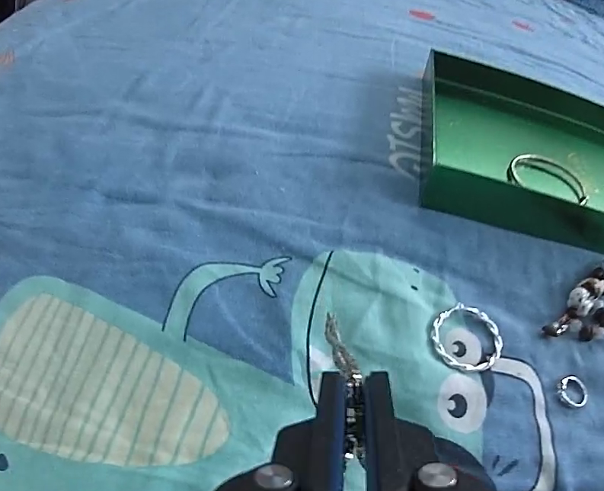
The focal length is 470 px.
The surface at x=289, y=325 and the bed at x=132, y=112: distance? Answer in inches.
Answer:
Around 9.2 in.
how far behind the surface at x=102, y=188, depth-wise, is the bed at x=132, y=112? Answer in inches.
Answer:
Looks like 2.5 in.
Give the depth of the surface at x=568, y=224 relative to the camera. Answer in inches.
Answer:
I'd estimate 11.0 in.
